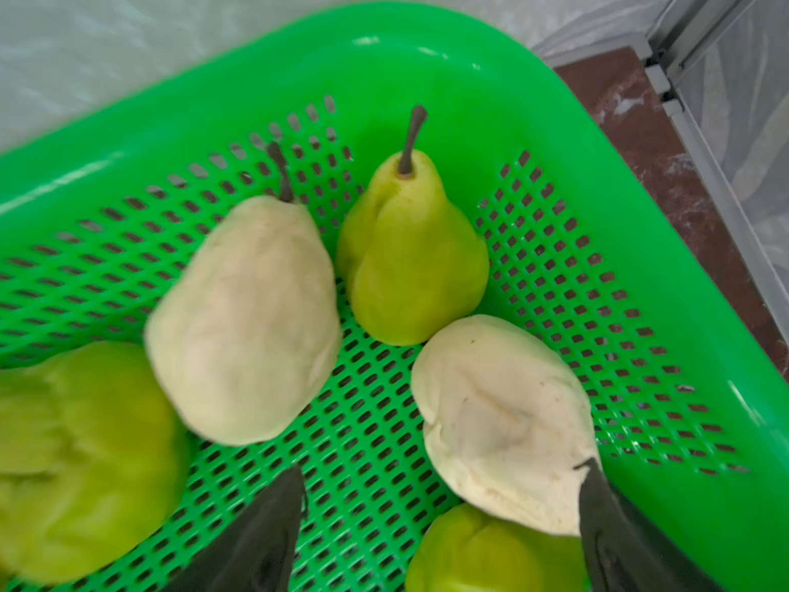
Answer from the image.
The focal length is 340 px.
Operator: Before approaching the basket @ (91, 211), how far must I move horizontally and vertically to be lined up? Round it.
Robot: left by 11cm, then up by 6cm
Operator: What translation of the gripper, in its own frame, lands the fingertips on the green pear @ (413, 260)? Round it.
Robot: left by 1cm, then up by 4cm, then forward by 6cm
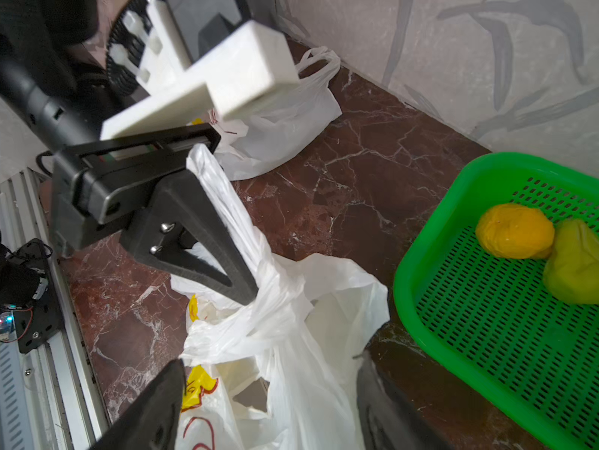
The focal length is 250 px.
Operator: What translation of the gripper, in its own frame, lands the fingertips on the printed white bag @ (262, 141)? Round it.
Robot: left by 1cm, then up by 1cm, then forward by 43cm
